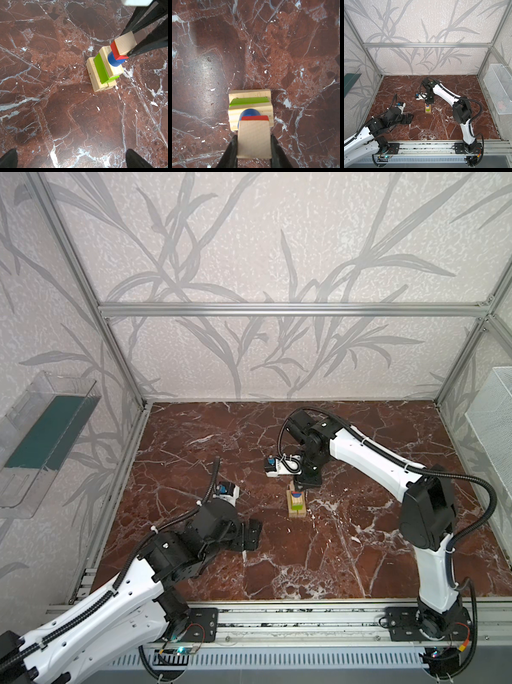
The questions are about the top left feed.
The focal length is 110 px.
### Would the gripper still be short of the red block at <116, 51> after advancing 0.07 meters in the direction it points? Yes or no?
Yes.

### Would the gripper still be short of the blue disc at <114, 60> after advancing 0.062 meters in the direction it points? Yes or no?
Yes.

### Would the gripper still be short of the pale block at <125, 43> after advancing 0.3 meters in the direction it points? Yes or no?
No.

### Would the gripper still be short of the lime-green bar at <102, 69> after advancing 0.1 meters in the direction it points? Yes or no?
Yes.

